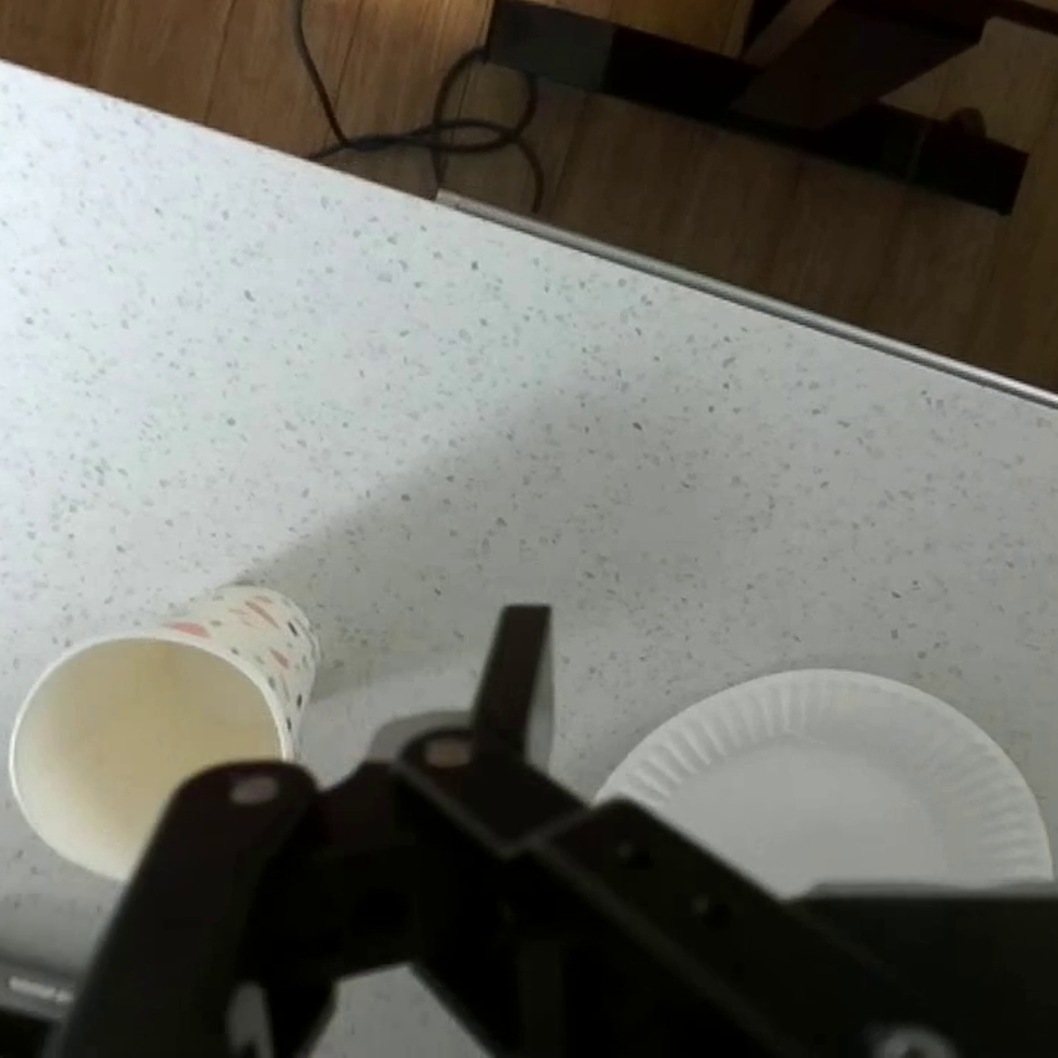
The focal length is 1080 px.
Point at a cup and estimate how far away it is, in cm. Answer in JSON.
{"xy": [165, 700], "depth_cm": 41.2}
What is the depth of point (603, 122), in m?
1.261
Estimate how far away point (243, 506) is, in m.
0.437
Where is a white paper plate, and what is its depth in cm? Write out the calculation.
Pixel: (819, 773)
Edge pixels: (600, 793), (1016, 771)
Size in the image = √((1016 − 600)² + (793 − 771)²) = 417 px
True size ≈ 18.4 cm
Depth = focal length × true size / size in the image = 1080 × 18.4 / 417 = 47.7 cm
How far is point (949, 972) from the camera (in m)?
0.087
